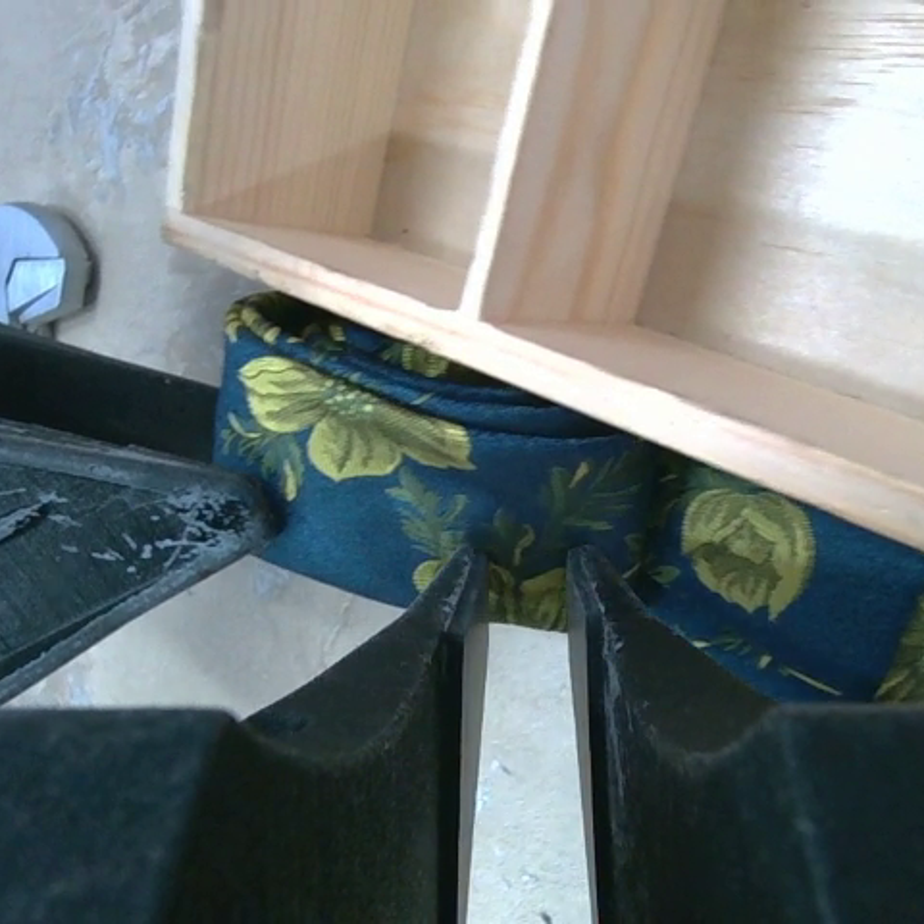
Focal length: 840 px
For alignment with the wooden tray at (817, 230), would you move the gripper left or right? Right.
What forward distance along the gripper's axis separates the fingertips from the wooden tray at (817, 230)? 4.2 centimeters.
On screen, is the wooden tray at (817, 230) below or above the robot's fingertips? Above.
